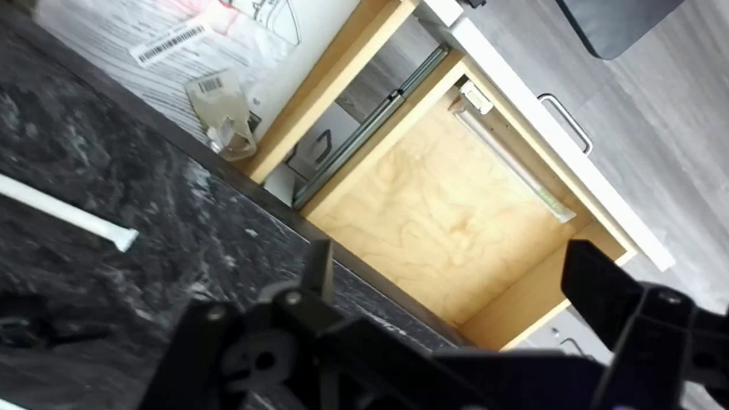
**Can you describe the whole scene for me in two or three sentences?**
The camera looks down past black gripper parts at a dark, marbled countertop and an open light-wood drawer with a white front. A long, thin packaged item lies inside the drawer along its front, and another open compartment at the upper left holds plastic packets and papers. A grey wood-look floor is visible at the upper right.

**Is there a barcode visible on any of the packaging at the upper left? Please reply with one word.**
Yes

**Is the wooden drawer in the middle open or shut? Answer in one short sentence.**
The wooden drawer is pulled open.

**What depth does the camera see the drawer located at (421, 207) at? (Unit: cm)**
About 57.5 cm from the camera.

